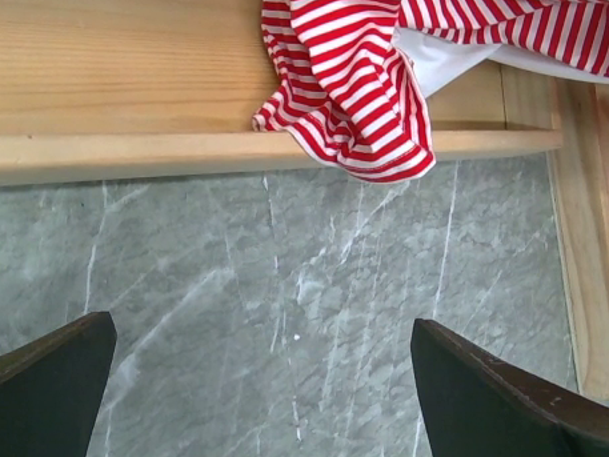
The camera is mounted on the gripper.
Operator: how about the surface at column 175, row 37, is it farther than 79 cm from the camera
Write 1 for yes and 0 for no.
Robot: 0
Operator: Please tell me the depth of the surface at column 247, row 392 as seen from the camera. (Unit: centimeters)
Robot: 34.3
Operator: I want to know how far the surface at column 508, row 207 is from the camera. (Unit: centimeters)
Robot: 52.6
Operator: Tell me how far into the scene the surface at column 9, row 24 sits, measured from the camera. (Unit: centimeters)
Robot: 27.2
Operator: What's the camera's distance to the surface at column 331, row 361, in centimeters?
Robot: 38.5
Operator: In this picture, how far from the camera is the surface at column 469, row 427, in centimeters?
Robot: 10.4
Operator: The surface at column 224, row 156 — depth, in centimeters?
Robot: 28.7
